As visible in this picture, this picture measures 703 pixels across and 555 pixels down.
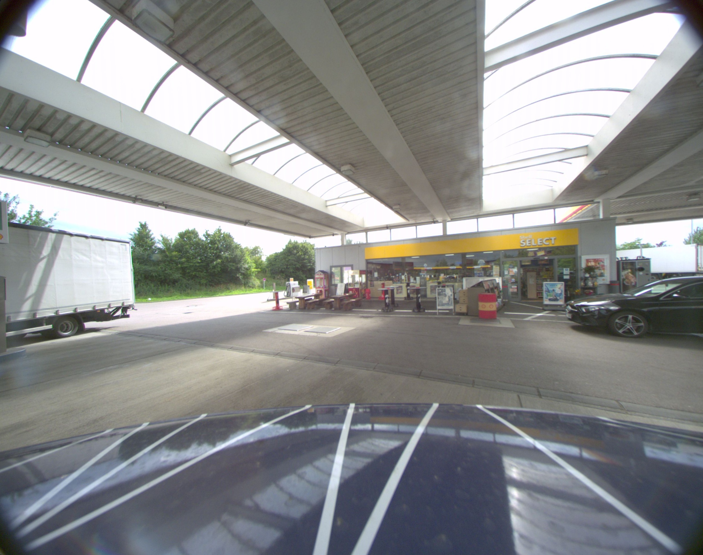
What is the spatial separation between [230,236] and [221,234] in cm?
115

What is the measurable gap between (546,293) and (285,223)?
520 inches

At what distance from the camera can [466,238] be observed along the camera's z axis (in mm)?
14355

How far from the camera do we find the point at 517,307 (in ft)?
38.9

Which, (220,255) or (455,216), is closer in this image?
(455,216)

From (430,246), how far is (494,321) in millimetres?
7528

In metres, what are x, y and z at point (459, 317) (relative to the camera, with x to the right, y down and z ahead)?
(4.35, 1.50, 10.04)

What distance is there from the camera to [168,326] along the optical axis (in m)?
11.0

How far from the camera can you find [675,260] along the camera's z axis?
87.2 ft

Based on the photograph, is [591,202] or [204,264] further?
[204,264]

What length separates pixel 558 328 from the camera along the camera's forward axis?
7720mm

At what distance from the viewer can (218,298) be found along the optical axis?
2665cm

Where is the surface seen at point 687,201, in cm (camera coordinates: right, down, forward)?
(1617, -381, 1192)

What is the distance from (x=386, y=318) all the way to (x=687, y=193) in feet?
46.0

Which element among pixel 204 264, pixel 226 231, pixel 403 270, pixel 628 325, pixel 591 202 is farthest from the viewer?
pixel 226 231

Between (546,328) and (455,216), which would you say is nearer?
(546,328)

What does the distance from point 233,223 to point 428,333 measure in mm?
12079

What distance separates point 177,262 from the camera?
27.5 meters

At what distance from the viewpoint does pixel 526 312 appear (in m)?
10.6

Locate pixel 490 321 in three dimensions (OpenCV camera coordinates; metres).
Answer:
(4.79, 1.42, 8.56)

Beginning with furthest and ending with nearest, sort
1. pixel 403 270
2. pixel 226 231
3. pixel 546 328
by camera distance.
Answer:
1. pixel 226 231
2. pixel 403 270
3. pixel 546 328

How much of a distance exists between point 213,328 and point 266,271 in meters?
32.8

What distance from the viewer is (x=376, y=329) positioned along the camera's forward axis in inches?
329
